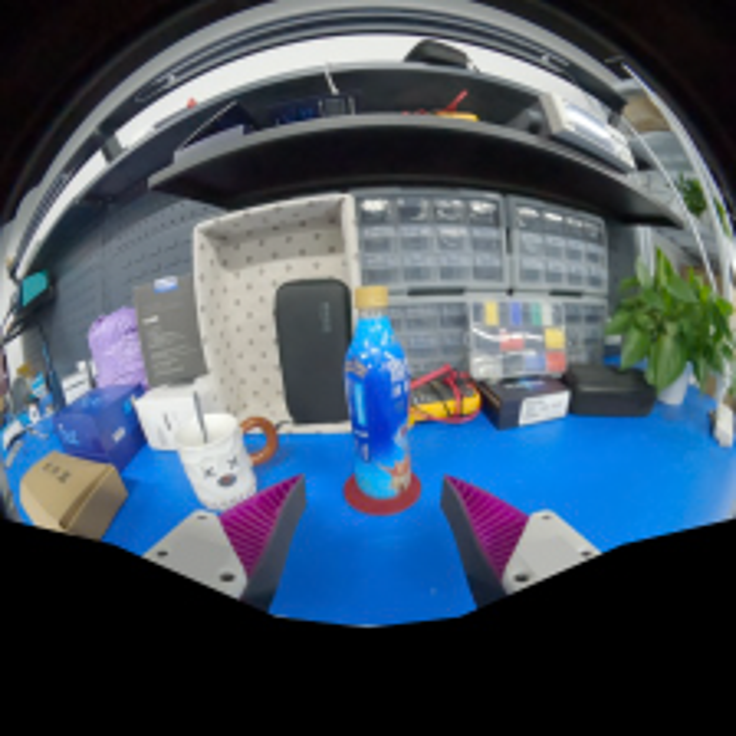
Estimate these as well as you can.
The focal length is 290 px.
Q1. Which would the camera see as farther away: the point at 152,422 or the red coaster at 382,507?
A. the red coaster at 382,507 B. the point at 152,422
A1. B

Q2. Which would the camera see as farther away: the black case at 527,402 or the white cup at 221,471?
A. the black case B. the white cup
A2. A

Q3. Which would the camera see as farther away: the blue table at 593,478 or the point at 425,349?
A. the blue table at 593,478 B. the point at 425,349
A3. B

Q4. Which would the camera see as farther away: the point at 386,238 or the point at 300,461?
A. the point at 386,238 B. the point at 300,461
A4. A

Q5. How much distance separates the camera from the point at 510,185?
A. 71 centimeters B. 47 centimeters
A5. B

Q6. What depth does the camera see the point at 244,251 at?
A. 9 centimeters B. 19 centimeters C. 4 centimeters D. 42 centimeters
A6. D

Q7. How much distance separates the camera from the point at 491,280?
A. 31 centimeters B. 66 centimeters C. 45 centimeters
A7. C

